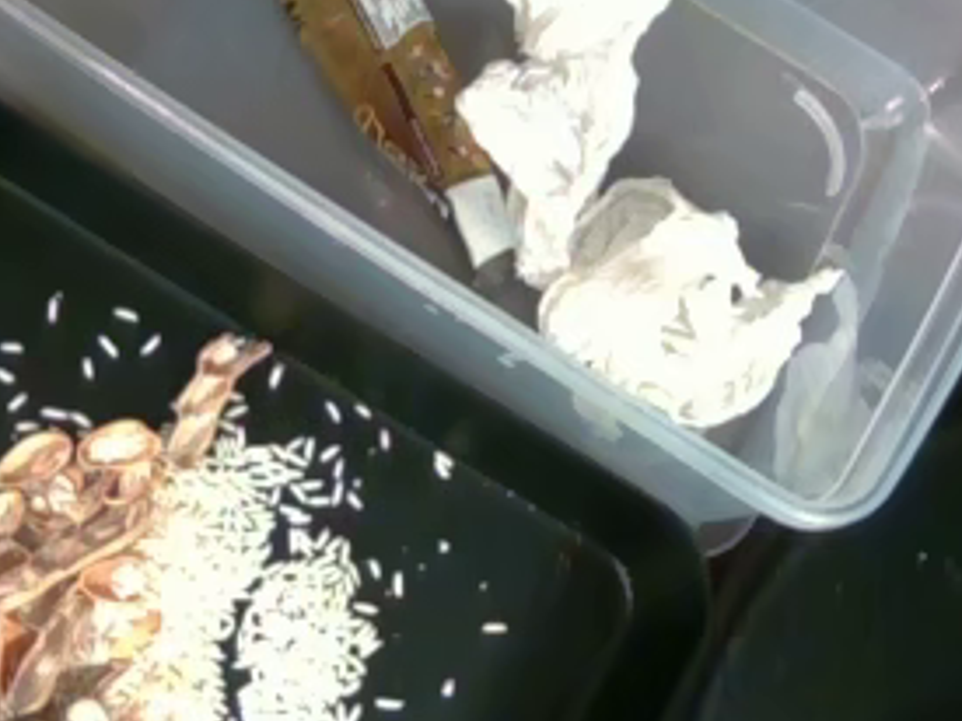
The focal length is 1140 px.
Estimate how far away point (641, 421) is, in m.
0.249
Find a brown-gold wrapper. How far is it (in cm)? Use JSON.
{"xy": [355, 8], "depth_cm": 35.4}
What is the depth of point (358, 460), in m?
0.328
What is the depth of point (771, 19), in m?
0.394
